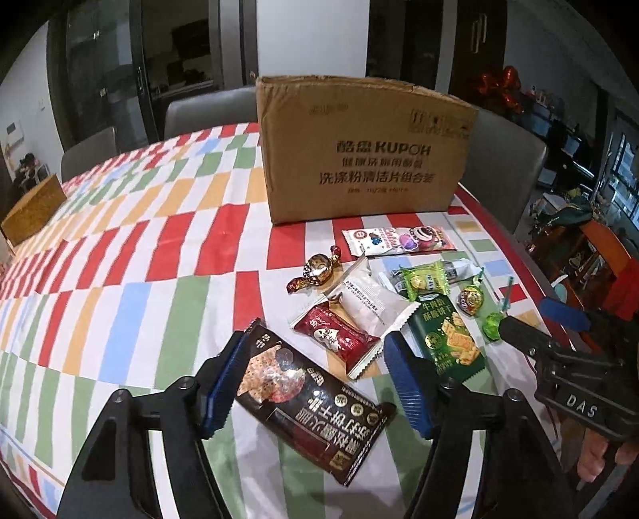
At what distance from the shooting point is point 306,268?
211 mm

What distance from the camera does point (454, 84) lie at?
157.1cm

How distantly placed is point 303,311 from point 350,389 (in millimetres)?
73

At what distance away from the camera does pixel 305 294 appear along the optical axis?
0.208 meters

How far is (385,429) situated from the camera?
0.133m

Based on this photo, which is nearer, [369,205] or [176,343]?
[176,343]

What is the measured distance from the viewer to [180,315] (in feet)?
0.620

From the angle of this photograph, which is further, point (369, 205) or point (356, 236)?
point (369, 205)

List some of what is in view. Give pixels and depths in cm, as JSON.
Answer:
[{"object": "box", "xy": [360, 160], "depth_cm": 21.8}, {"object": "table", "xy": [120, 248], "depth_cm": 24.7}]

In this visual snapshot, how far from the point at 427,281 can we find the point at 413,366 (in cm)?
11.5

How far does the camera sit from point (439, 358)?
0.158m

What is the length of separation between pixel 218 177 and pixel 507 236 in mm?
449

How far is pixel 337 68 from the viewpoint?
3.310ft

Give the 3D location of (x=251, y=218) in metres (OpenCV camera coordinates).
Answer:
(-0.076, -0.062, 0.276)

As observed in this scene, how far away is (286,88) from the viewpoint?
155 millimetres

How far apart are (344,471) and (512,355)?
17.6 centimetres

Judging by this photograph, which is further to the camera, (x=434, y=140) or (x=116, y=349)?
(x=434, y=140)

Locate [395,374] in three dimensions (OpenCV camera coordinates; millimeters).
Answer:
(34, 44, 95)
